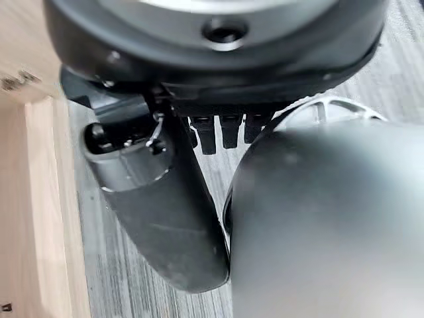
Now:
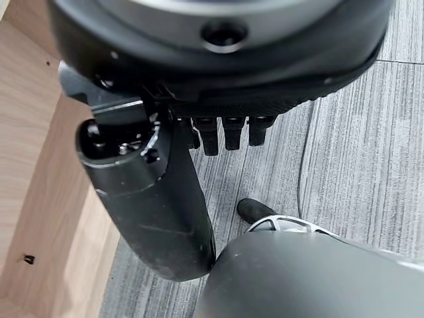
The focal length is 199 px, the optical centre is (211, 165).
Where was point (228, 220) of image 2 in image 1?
hidden
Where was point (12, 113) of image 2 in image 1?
out of view
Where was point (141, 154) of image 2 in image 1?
moved
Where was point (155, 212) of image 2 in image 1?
on the gripper
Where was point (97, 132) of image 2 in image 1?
on the gripper
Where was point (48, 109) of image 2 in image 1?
out of view
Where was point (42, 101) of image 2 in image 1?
out of view
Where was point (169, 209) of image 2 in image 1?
on the gripper
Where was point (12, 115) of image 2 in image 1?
out of view
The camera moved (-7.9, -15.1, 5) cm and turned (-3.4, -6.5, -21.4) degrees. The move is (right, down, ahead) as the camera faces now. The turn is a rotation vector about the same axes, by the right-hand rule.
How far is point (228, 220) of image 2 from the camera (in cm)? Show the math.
Same point in image 1: hidden, so can't triangulate
Depth by eye: about 56.5 cm
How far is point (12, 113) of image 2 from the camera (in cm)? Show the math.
Same point in image 1: out of view, so can't triangulate
Depth by eye: about 53.2 cm
